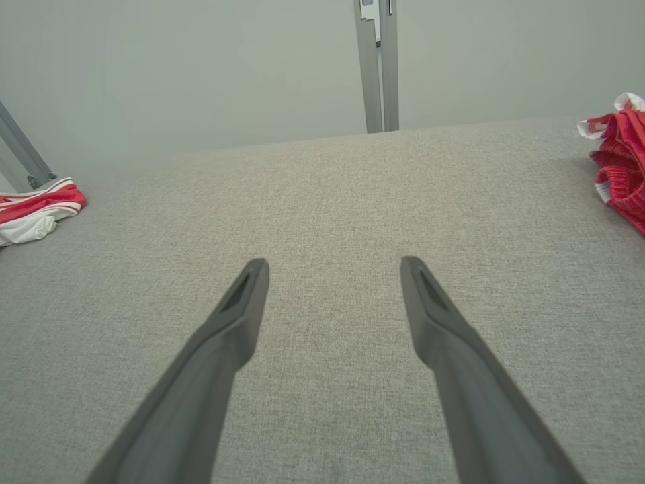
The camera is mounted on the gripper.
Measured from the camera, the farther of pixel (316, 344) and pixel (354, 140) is pixel (354, 140).
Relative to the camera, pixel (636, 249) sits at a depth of 23.1 cm.
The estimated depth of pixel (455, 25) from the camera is 61.5 cm.
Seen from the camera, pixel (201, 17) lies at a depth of 67.0 cm.
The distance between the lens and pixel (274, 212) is 33.7 cm.
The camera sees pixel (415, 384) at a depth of 19.4 cm.
